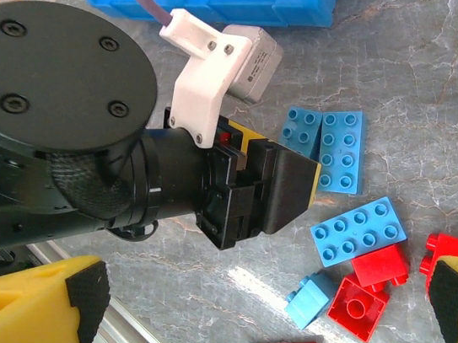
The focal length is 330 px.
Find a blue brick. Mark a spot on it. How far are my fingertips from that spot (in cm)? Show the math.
Where the fingertips would meet: pixel (268, 271), depth ≈ 9.3 cm
Blue brick: pixel (369, 227), depth ≈ 23.6 cm
Forward = object depth - fingertip depth = 23.6 - 9.3 = 14.3 cm
Right of the fingertips ≈ 7.3 cm
Down from the fingertips ≈ 2.3 cm
Distance = √(forward² + right² + down²) = √(14.3² + 7.3² + 2.3²) = 16.2 cm
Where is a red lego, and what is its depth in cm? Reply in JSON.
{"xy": [358, 308], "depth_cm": 23.1}
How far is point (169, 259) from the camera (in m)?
0.339
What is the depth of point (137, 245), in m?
0.364
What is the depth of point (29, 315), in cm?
6.5
